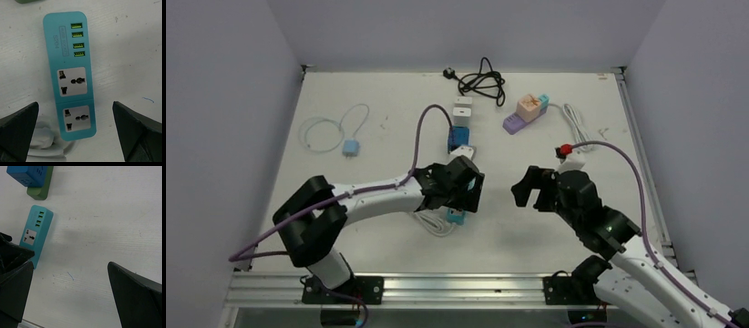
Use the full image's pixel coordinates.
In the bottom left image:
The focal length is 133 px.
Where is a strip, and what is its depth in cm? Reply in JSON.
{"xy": [36, 234], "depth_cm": 31.0}
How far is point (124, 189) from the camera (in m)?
0.27
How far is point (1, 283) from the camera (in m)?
0.09
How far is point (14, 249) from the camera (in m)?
0.23
